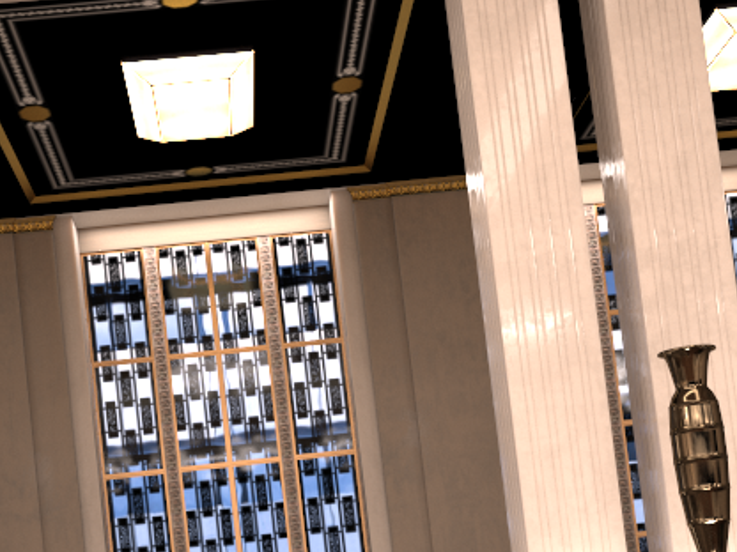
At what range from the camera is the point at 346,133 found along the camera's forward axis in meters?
17.0

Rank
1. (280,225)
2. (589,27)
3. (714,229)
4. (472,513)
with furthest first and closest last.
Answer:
(280,225)
(472,513)
(589,27)
(714,229)

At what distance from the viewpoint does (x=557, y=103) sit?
38.2ft

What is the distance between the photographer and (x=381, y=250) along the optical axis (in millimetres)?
18278

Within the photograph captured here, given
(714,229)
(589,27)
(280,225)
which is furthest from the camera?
(280,225)

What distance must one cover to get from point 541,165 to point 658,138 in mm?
878

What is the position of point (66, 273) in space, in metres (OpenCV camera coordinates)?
(-3.45, -0.02, 17.98)

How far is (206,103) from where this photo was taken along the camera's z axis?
14981 mm

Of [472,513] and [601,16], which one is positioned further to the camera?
[472,513]

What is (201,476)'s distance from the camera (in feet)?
59.4

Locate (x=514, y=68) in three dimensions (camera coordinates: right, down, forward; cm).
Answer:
(105, -147, 1168)

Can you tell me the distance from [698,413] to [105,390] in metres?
9.98

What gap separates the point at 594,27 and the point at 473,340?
645 centimetres

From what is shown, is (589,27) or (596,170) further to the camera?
(596,170)

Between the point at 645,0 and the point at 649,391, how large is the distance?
113 inches

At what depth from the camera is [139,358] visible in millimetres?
18387

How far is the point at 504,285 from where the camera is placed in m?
11.3

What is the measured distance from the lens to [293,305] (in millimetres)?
18678

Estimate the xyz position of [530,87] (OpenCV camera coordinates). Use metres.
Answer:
(1.16, -1.33, 11.66)

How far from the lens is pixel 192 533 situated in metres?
17.9

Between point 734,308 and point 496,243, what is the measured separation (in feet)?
5.81

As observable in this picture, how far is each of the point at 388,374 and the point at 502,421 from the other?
6498 mm
